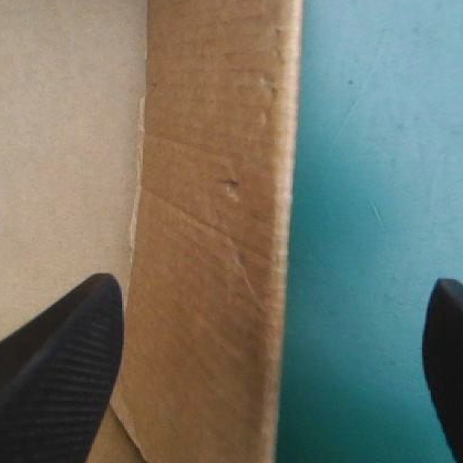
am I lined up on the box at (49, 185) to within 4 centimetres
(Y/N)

N

